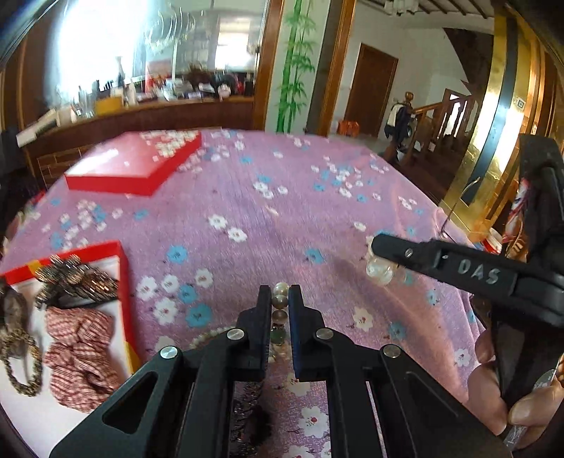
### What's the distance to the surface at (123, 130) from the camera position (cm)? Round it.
55

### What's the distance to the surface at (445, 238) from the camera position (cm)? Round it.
32

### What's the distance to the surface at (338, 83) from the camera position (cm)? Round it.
63

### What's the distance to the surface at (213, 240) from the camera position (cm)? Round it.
24

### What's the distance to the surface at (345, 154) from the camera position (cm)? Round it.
55

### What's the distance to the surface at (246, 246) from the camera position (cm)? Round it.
24

